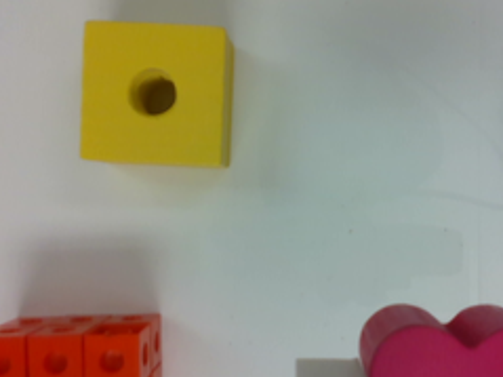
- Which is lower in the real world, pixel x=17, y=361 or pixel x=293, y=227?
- Pixel x=293, y=227 is lower.
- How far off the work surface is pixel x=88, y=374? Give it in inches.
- Its height is 1.5 in.
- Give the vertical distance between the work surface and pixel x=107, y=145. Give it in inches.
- Its height is 1.2 in.
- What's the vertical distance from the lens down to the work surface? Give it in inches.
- The camera is at 10.3 in.
